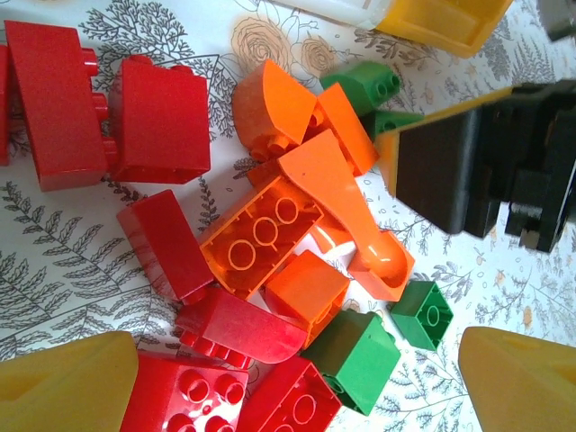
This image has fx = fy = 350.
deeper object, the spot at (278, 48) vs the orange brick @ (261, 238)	spot at (278, 48)
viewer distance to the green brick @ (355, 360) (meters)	0.171
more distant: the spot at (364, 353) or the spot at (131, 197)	spot at (364, 353)
